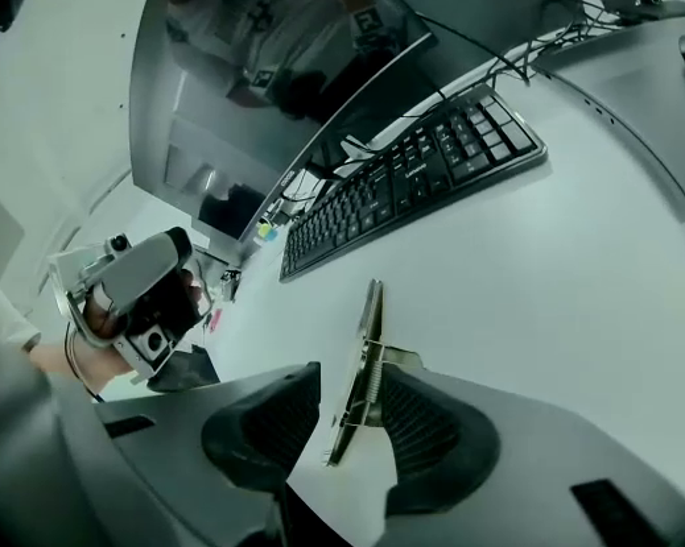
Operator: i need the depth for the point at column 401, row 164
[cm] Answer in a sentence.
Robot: The distance between the lens and the point at column 401, row 164 is 21.2 cm.
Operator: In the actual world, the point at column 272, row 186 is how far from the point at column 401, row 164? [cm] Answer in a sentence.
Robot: In the real scene, the point at column 272, row 186 and the point at column 401, row 164 are separated by 26.6 cm, point to point.
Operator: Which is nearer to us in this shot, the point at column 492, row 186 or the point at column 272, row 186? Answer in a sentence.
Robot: For the point at column 492, row 186 versus the point at column 272, row 186, closer to the camera is the point at column 492, row 186.
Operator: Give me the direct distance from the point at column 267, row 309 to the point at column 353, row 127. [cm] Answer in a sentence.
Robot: A string stretched from the point at column 267, row 309 to the point at column 353, row 127 would measure 45.3 cm.
